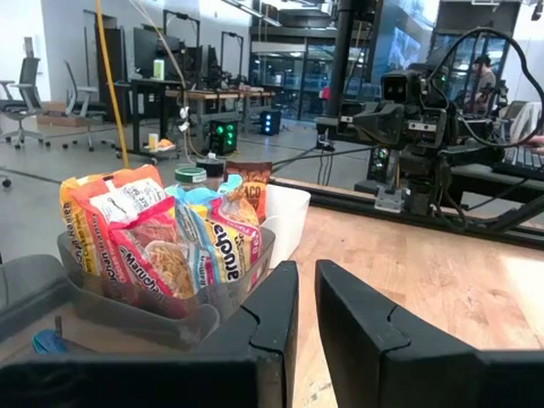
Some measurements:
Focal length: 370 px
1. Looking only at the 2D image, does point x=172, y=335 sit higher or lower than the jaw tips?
lower
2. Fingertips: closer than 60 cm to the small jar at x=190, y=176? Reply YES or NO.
YES
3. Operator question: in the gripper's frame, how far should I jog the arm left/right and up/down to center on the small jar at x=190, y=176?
11.9 cm to the left, then 7.7 cm down
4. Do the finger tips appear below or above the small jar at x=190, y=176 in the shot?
below
